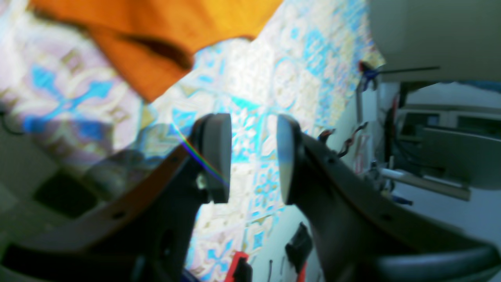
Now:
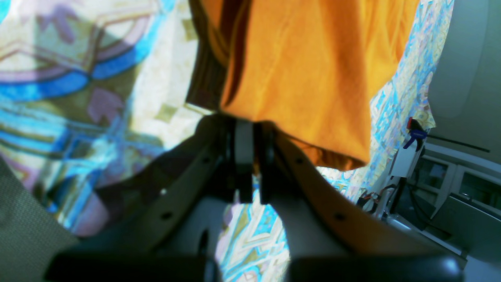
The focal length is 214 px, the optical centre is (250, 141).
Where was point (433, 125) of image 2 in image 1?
[384, 62]
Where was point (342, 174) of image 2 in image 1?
[274, 100]
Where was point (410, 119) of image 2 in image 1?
[360, 61]
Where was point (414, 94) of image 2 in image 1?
[350, 34]
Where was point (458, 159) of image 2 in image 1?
[447, 105]
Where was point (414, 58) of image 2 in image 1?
out of view
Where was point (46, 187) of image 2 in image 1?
out of view
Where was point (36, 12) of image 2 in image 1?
out of view
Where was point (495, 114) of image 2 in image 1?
[434, 35]
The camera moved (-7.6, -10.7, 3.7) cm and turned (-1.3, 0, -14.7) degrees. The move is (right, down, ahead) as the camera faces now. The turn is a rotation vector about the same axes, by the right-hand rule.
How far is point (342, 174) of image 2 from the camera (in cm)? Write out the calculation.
In image 1: (274, 100)
Lens distortion: small
Without the rotation = (274, 100) rotated by (1.3, 0, 14.7) degrees = (284, 102)
Shift in y = 102 − 174 = -72 px
Pixels from centre = 102 − 141 = -39 px
Depth = (focal length × move down − pixels from centre × move ahead) / shift = (214 × (-10.7) − (-39) × 3.7) / (-72) = (-2289.8 − (-144.3)) / (-72) = -2145.5 / (-72) = 29.8 cm
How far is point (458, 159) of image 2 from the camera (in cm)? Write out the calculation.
In image 1: (447, 105)
Lens distortion: small
Without the rotation = (447, 105) rotated by (1.3, 0, 14.7) degrees = (451, 151)
Shift in y = 151 − 159 = -8 px, too small to triangulate
Depth ≈ 301.0 cm
